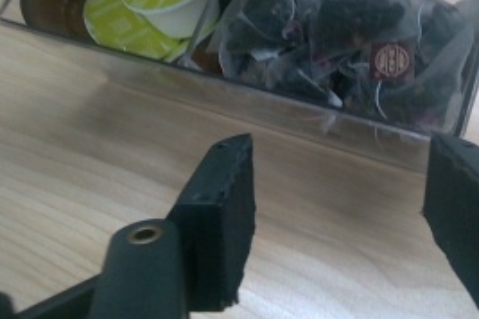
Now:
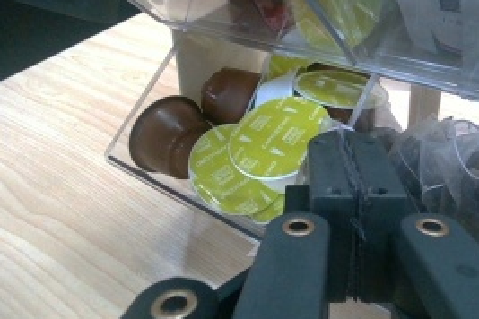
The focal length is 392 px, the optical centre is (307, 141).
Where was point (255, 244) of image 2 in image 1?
[168, 105]
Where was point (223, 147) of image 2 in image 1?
[118, 1]
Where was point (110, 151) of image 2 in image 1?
[1, 13]
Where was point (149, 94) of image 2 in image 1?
out of view
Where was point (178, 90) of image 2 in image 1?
out of view
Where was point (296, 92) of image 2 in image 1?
out of view
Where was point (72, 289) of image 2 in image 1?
out of view
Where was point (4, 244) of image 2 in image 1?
out of view
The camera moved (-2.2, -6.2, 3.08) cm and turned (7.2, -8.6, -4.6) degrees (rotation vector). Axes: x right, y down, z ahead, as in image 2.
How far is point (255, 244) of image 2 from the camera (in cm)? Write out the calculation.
Same point in image 1: (168, 105)
Lens distortion: small
Corrected for the turn = (168, 105) rotated by (-7.2, 8.6, 4.6) degrees = (233, 147)
Parallax in y = 147 - 244 = -97 px
Pixels from centre = 147 - 141 = 6 px
Depth = (focal length * move down - pixels from centre * move ahead) / parallax = (392 * (-6.2) - 6 * 3.08) / (-97) = (-2430.4 - 18.48) / (-97) = -2448.88 / (-97) = 25.2 cm
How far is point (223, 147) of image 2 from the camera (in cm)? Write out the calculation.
Same point in image 1: (118, 1)
Lens distortion: small
Corrected for the turn = (118, 1) rotated by (-7.2, 8.6, 4.6) degrees = (200, 49)
Parallax in y = 49 - 147 = -98 px
Pixels from centre = 49 - 141 = -92 px
Depth = (focal length * move down - pixels from centre * move ahead) / parallax = (392 * (-6.2) - (-92) * 3.08) / (-98) = (-2430.4 - (-283.36)) / (-98) = -2147.04 / (-98) = 21.9 cm
